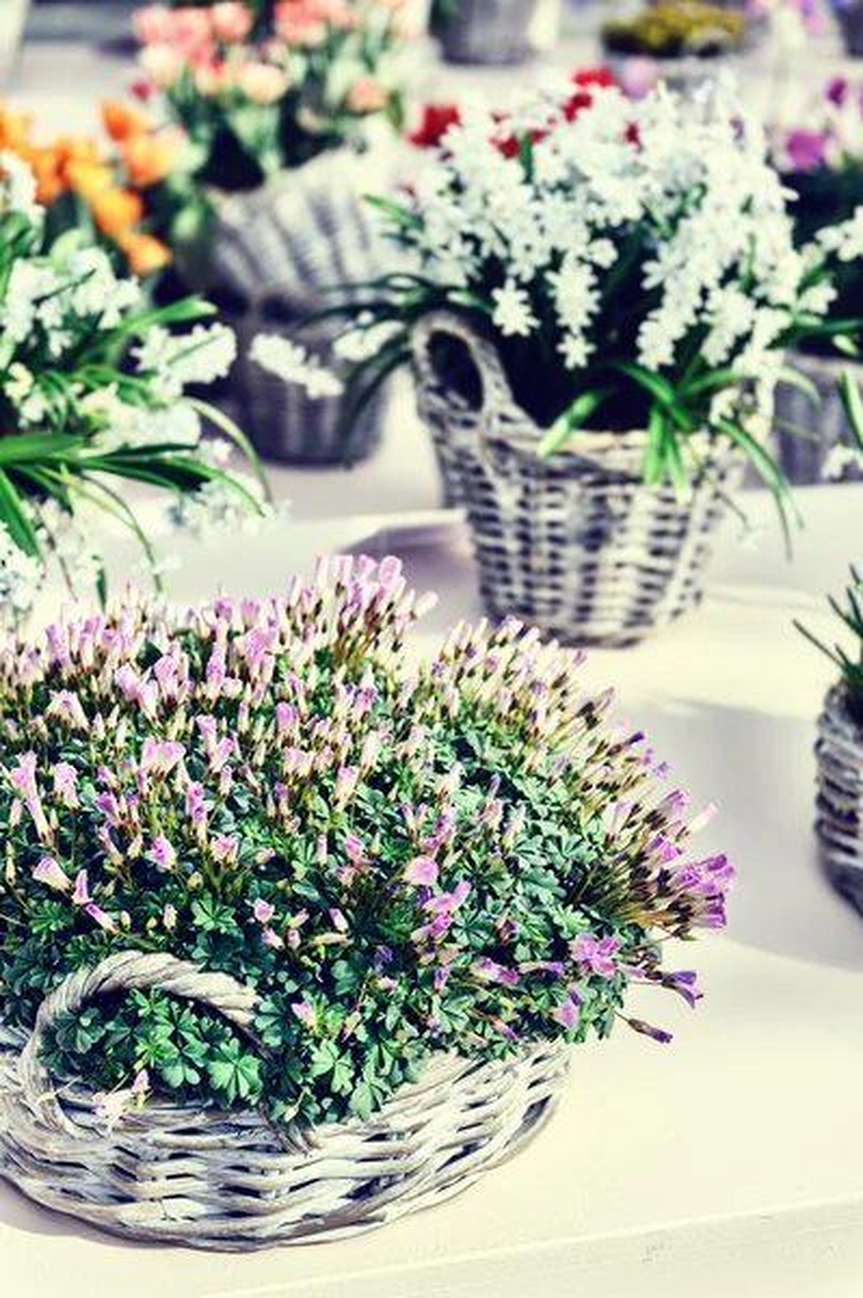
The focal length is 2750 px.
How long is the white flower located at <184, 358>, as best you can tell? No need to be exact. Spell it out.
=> six centimetres
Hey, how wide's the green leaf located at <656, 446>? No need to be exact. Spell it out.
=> one centimetre
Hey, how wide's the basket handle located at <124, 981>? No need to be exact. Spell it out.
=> ten centimetres
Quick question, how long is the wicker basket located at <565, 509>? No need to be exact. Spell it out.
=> twenty-three centimetres
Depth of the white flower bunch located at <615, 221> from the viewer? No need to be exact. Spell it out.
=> one hundred sixty-seven centimetres
